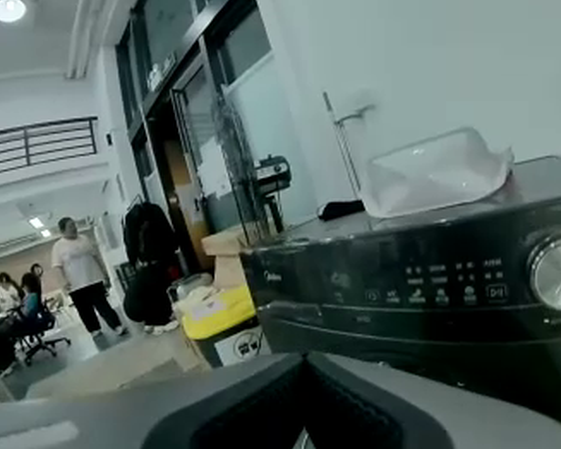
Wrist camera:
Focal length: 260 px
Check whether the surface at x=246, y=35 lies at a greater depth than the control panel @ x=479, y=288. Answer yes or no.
yes

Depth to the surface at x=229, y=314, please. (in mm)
About 1024 millimetres.

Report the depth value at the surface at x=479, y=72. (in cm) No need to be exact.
I'd estimate 64 centimetres.

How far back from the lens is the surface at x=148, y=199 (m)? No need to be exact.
I'd estimate 3.89 metres.

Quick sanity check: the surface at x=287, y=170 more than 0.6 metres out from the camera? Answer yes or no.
yes

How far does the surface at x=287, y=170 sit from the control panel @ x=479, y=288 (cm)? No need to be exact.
It comes to 99 centimetres.

